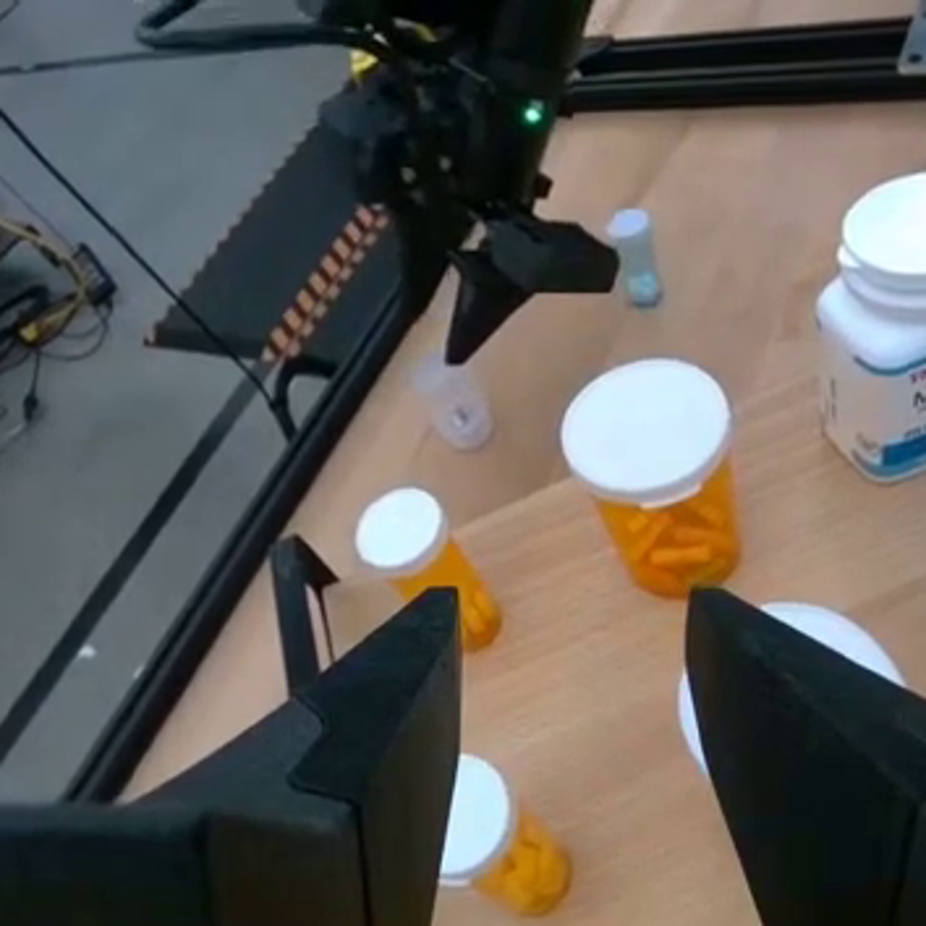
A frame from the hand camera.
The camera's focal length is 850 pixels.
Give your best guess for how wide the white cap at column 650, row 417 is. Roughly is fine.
4 cm.

